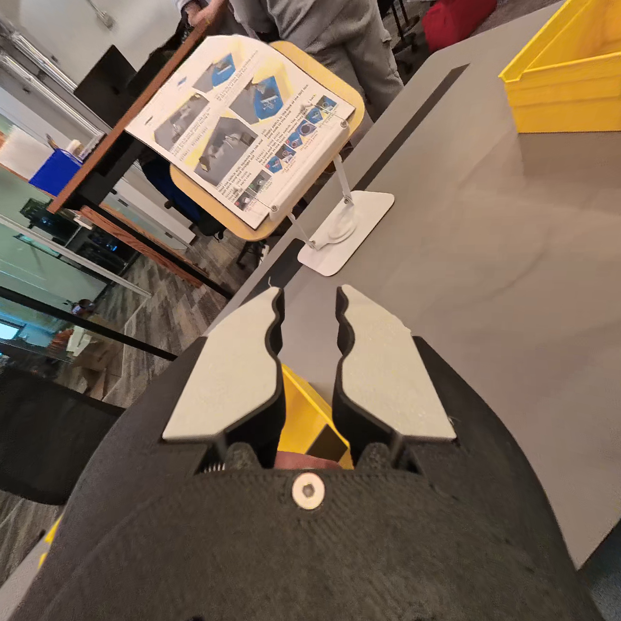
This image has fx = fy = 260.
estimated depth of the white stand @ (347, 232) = 57.9 centimeters.
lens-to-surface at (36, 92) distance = 291.1 centimeters.
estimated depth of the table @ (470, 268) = 37.4 centimeters.
